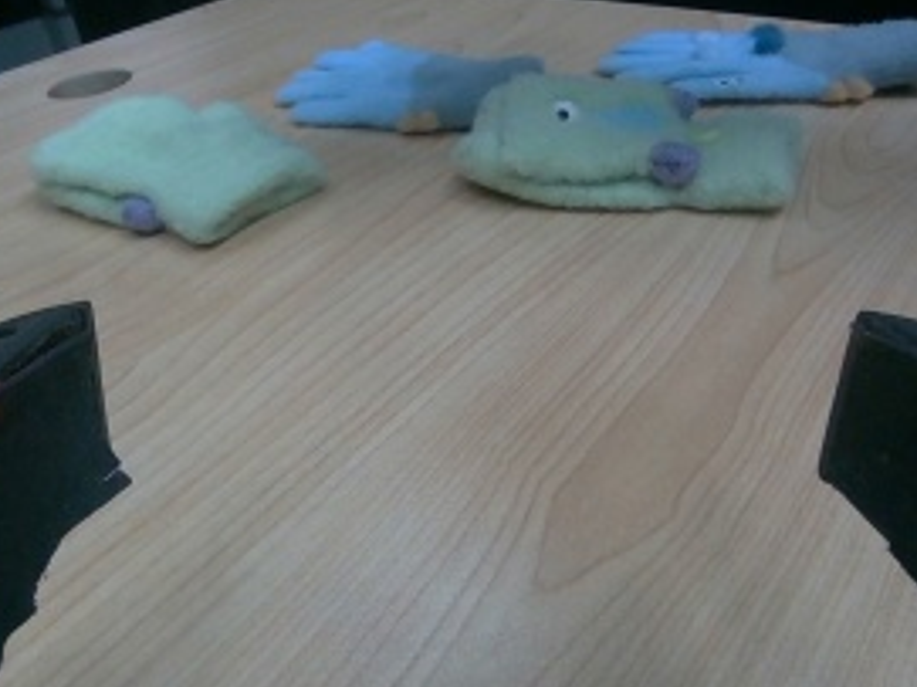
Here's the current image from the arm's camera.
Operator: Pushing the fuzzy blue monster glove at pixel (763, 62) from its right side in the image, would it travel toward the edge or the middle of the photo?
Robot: the middle
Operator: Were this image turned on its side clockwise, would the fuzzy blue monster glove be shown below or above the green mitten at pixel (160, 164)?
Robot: below
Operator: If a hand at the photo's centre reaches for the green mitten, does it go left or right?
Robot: left
